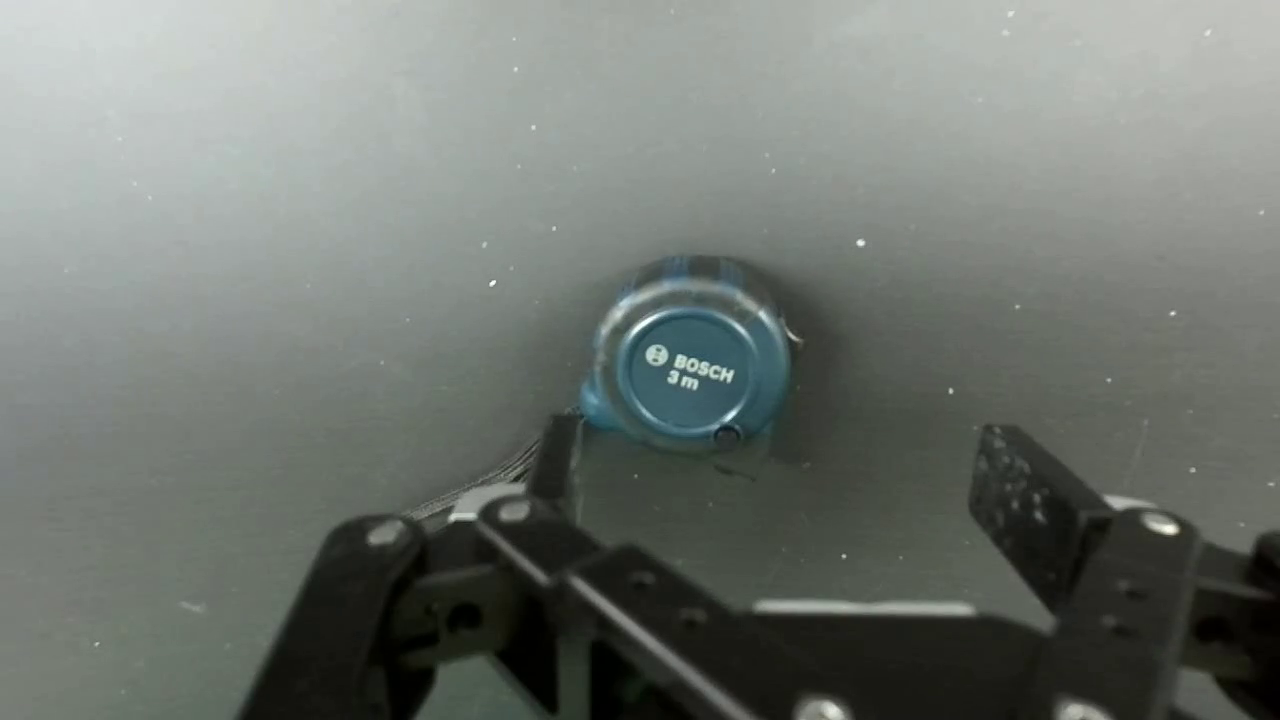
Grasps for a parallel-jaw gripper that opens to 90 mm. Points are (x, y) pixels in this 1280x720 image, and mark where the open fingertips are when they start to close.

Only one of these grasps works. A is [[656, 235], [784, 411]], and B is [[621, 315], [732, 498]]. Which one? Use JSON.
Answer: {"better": "A", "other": "finger_hits_object"}

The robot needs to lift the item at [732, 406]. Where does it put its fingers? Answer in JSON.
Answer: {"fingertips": [[568, 331], [814, 356]]}

